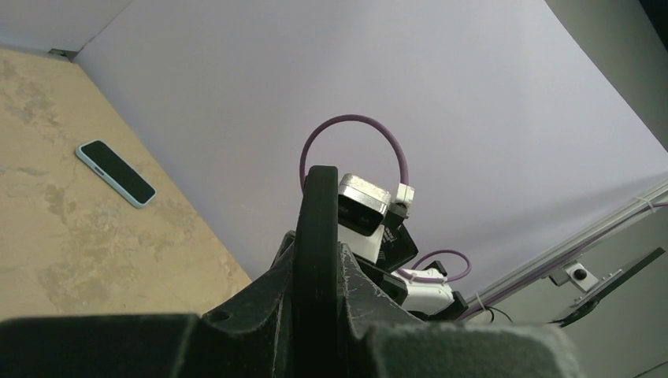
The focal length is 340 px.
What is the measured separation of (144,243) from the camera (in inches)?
24.21

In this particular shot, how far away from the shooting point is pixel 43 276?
43.9 cm

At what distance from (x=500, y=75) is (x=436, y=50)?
14.9 centimetres

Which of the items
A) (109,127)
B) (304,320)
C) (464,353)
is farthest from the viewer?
(109,127)

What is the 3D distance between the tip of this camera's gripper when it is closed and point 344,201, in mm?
116

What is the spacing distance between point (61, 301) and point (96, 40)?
64.7 cm

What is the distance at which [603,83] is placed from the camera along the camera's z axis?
2.334 ft

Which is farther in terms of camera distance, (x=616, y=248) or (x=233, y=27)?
(x=616, y=248)

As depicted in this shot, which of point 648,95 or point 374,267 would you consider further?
point 648,95

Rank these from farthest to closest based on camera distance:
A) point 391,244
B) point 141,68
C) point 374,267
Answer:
1. point 141,68
2. point 391,244
3. point 374,267

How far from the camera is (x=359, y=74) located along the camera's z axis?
751 millimetres

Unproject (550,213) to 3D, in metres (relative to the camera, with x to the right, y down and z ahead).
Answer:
(0.477, 0.048, 0.758)

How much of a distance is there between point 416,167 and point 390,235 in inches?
18.21

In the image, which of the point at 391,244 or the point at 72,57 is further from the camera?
the point at 72,57

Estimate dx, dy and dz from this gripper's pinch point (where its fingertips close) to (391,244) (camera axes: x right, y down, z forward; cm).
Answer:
(6.1, 2.9, 19.2)

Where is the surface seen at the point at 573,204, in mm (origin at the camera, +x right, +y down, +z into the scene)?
(525, 28, 749)

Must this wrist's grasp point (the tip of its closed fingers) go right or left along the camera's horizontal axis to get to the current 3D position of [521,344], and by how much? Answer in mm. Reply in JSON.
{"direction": "right", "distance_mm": 26}

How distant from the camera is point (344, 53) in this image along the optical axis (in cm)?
74.6

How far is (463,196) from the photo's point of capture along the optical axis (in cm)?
77.4

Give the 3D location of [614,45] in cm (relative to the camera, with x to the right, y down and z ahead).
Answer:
(157.2, -83.9, 191.5)

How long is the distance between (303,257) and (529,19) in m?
0.833

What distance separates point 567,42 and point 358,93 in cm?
45.4

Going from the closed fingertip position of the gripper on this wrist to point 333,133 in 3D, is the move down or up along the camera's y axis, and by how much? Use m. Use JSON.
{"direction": "up", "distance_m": 0.158}

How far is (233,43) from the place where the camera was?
762mm

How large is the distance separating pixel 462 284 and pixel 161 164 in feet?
2.582

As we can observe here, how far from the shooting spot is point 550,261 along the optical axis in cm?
74.2

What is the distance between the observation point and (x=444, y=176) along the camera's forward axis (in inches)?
30.34
